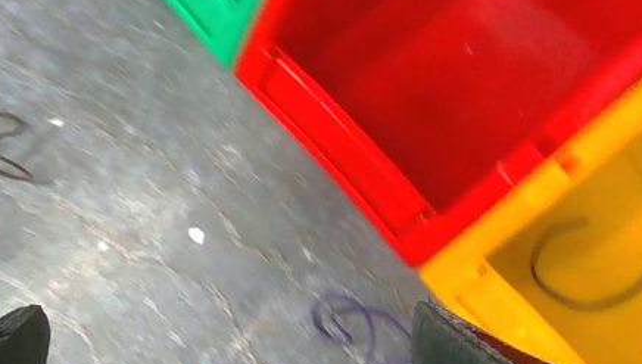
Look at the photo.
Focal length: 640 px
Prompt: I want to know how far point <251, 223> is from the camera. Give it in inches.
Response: 12.2 in.

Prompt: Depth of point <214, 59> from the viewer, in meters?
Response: 0.327 m.

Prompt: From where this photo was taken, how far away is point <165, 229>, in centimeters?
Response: 31.1 cm.

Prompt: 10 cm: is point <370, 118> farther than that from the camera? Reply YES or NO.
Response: YES.

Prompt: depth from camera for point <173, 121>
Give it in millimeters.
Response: 322 mm.

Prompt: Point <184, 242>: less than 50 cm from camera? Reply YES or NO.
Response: YES.

